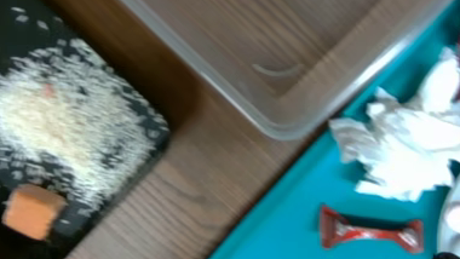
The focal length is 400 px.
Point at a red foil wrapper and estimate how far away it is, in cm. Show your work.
Position in the image: (340, 231)
Edge pixels: (320, 226), (422, 232)
Apparent size = sqrt((422 - 320)^2 + (232 - 226)^2) = 102 px
True size ≈ 8.4 cm
Depth = focal length * true size / apparent size = 400 * 8.4 / 102 = 32.9 cm
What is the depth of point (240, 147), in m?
0.330
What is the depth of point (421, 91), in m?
0.280
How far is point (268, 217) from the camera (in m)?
0.335
